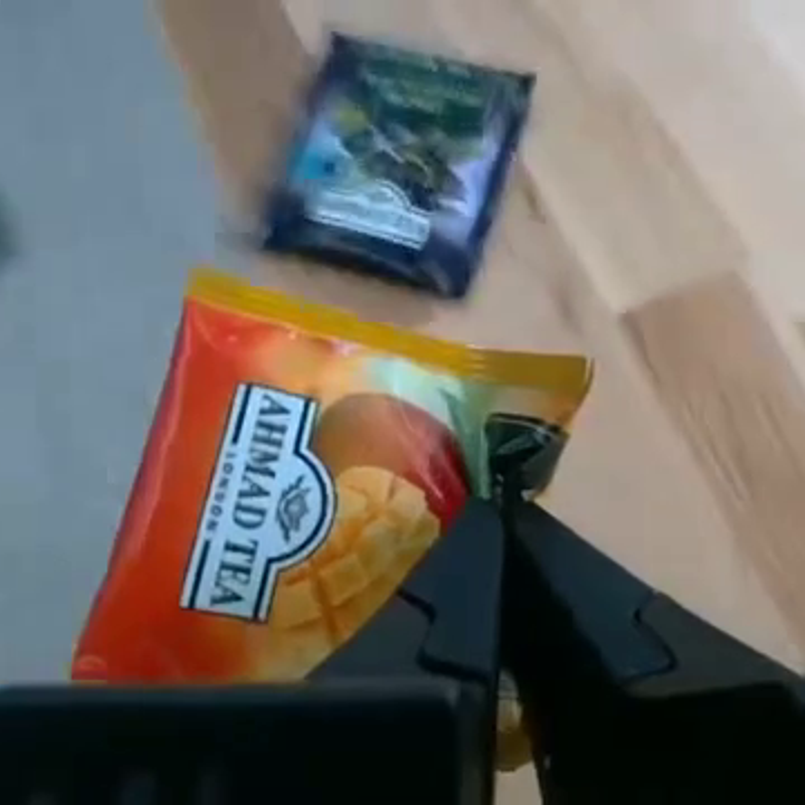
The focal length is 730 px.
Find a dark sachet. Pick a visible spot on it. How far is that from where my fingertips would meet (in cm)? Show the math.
Where the fingertips would meet: at (511, 528), depth ≈ 10.9 cm
Dark sachet: at (408, 137), depth ≈ 20.4 cm
Ahead = object depth - fingertip depth = 20.4 - 10.9 = 9.5 cm
Right of the fingertips ≈ -2.0 cm
Down from the fingertips ≈ -9.3 cm
Distance = sqrt(ahead^2 + right^2 + down^2) = sqrt(9.5^2 + (-2.0)^2 + (-9.3)^2) = 13.4 cm
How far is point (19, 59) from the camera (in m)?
0.22
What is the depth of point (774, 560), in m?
0.17
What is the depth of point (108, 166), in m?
0.20
